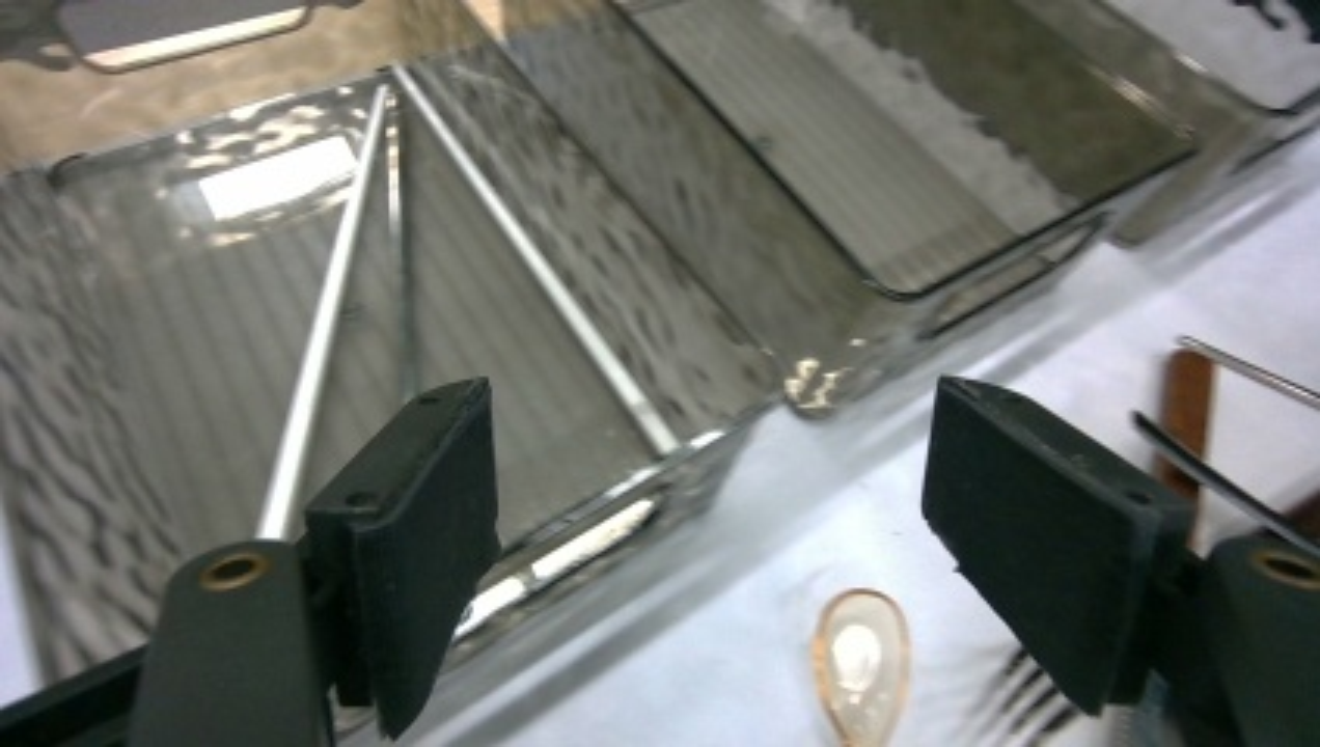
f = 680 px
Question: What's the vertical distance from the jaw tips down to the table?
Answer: 114 mm

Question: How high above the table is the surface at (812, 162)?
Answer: 0 mm

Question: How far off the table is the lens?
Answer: 212 mm

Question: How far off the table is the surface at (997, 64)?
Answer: 55 mm

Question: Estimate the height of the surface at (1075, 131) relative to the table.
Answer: 54 mm

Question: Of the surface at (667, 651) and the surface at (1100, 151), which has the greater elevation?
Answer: the surface at (1100, 151)

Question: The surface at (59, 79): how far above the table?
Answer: 30 mm

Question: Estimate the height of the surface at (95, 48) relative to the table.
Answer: 38 mm

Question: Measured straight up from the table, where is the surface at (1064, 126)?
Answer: 53 mm

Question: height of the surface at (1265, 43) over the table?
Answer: 37 mm

